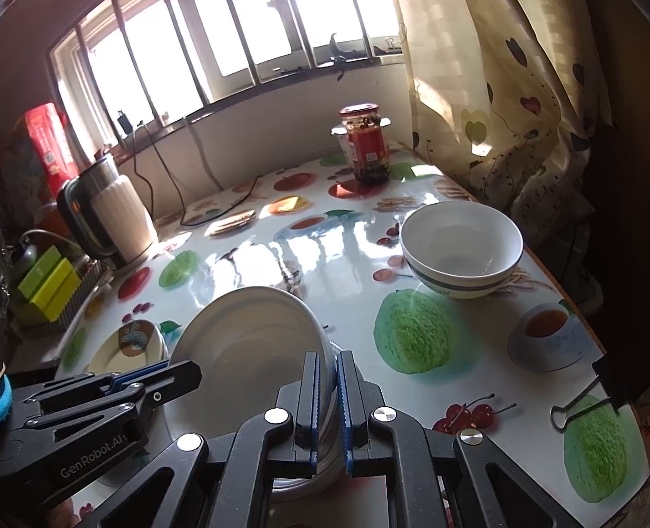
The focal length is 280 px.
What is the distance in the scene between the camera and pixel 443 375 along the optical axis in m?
0.190

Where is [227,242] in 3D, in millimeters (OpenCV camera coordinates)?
(-160, -37, 441)

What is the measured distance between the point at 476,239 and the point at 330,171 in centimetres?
38.9

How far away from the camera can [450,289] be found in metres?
0.198

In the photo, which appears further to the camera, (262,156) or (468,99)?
(262,156)

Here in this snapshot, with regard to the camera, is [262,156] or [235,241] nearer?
[235,241]

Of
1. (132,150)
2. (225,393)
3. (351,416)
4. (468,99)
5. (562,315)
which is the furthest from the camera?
(132,150)

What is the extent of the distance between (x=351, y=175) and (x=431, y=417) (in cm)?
45.5

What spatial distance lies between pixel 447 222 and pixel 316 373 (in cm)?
21.5

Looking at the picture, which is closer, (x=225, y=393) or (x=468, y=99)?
(x=225, y=393)

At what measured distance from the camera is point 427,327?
0.228 m

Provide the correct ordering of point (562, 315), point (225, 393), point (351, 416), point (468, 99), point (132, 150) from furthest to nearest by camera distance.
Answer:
point (132, 150), point (468, 99), point (562, 315), point (225, 393), point (351, 416)

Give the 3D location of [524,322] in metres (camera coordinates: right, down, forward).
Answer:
(0.177, 0.048, 0.199)

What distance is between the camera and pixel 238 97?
57.1 cm

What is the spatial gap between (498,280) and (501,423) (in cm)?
10.6

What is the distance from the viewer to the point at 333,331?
252mm

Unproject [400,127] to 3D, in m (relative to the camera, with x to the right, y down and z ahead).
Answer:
(0.189, -0.351, 0.636)

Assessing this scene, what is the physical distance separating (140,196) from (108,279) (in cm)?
27.0

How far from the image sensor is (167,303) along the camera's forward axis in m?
0.357

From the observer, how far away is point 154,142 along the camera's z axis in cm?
59.8

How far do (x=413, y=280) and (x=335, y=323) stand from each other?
0.296ft

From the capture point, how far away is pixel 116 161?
0.596 metres

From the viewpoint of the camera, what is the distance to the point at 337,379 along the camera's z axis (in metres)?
0.102
